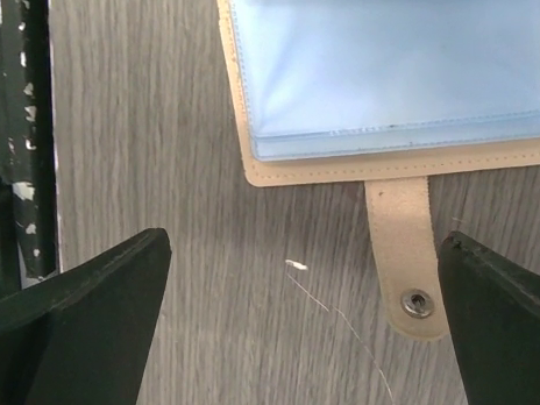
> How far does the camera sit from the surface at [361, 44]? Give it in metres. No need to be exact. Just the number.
0.15
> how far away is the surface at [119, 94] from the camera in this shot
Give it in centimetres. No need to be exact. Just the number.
18
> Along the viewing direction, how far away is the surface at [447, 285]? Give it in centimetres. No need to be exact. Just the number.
14
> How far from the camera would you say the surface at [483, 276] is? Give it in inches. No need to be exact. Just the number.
4
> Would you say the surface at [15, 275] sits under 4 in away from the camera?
No.
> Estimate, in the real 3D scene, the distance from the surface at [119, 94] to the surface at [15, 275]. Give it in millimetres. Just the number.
91
